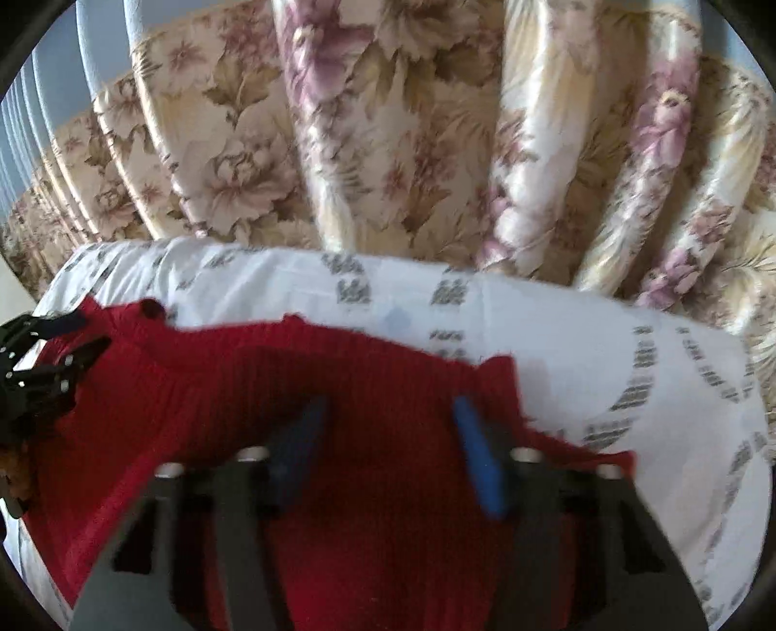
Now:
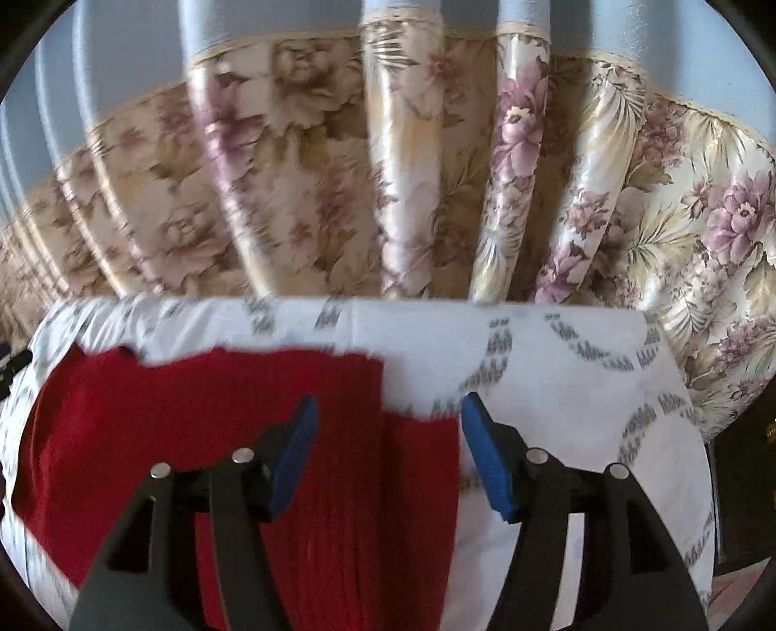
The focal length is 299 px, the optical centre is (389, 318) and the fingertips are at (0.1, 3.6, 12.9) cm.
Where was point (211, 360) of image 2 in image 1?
[280, 334]
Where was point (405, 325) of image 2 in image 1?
[548, 316]
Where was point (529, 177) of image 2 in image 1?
[673, 169]
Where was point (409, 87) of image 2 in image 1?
[573, 30]
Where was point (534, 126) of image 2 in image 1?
[687, 116]
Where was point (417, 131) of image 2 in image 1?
[574, 83]
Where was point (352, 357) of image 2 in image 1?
[501, 359]
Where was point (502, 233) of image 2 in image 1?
[635, 224]
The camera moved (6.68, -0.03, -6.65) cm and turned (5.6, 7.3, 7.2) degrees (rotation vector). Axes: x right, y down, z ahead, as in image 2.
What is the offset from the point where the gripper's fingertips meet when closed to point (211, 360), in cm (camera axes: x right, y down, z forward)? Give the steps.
Match in image 1: (280, 334)
Lens distortion: too large to triangulate
Depth by eye ≈ 19.6 cm
Right of the camera ≈ -13.5 cm
Down from the camera ≈ 3.2 cm
Offset = (right, down, depth) - fingertips = (-13.5, 3.2, 19.6) - (0.1, 3.6, 12.9) = (-13.6, -0.4, 6.7) cm
Between the fingers? no
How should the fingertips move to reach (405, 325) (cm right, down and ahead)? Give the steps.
Match in image 1: (548, 316)
Lens distortion: too large to triangulate
Depth by eye ≈ 24.7 cm
Right of the camera = (x - centre x) * depth / focal length = (405 - 389) * 24.7 / 299 = 1.3 cm
Down from the camera = (y - centre y) * depth / focal length = (325 - 318) * 24.7 / 299 = 0.6 cm
Offset = (right, down, depth) - fingertips = (1.3, 0.6, 24.7) - (0.1, 3.6, 12.9) = (1.2, -3.0, 11.8) cm
Between the fingers? no
